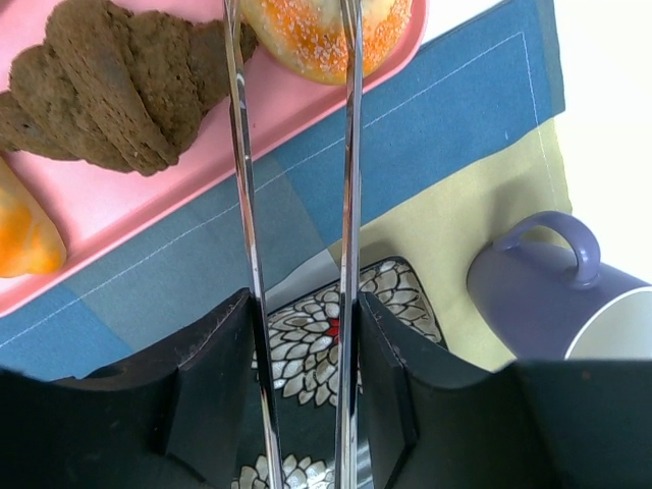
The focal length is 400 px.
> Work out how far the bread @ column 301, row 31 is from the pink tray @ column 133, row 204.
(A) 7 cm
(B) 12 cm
(B)
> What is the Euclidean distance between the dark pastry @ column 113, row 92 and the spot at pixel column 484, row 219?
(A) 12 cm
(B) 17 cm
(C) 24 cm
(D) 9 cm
(C)
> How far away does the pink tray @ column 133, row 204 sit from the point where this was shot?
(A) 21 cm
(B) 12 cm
(A)
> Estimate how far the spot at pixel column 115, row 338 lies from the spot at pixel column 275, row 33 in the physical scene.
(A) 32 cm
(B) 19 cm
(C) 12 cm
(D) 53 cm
(B)
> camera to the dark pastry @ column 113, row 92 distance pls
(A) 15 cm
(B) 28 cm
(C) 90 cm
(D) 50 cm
(A)
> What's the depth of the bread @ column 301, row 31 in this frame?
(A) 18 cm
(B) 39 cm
(A)
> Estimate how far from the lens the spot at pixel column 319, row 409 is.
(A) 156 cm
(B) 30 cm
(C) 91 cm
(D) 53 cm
(B)
